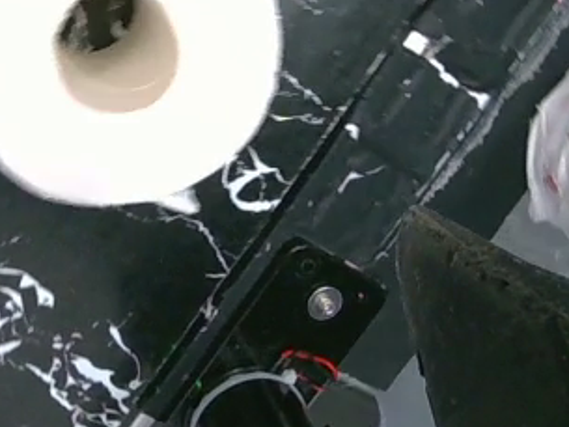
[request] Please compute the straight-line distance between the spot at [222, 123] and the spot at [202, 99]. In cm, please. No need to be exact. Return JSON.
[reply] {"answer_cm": 1}
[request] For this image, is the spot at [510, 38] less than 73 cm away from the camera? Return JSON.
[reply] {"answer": true}
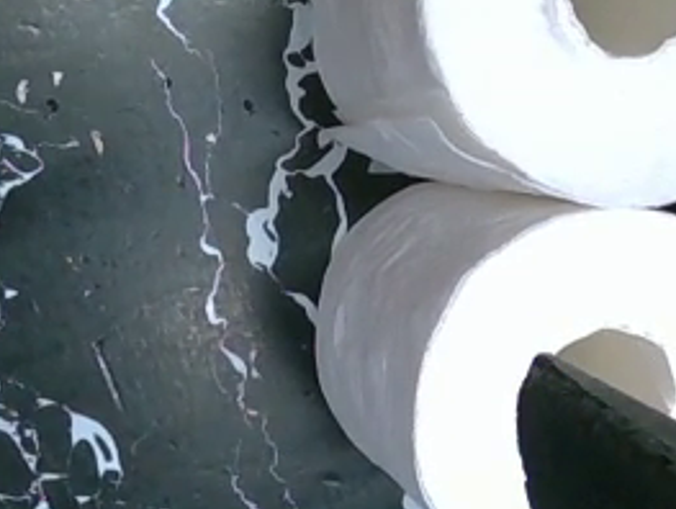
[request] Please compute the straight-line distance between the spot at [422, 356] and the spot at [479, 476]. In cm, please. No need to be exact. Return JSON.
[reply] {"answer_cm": 3}
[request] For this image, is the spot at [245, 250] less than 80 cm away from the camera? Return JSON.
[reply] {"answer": true}
